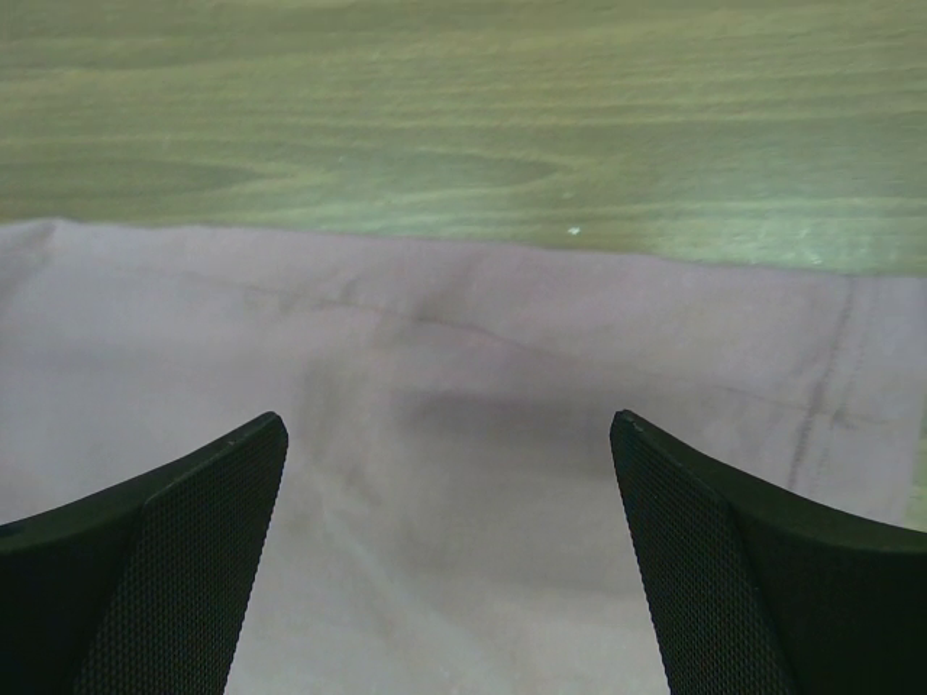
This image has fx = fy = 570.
Distance, please: fingertips to the cloth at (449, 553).
=> 7.7 centimeters
